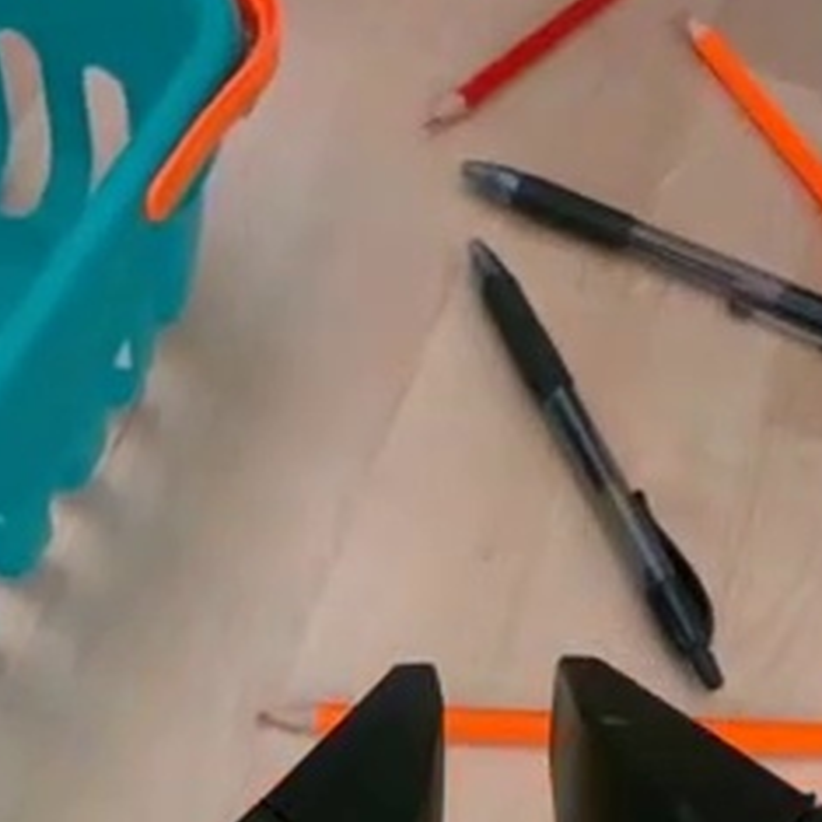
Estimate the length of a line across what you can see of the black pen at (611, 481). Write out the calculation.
True size ≈ 14.0 cm
Edges: (478, 242), (723, 682)
Apparent size = √((723 - 478)² + (682 - 242)²) = 504 px
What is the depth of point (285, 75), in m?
0.35
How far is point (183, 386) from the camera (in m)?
0.31
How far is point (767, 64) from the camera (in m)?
0.37
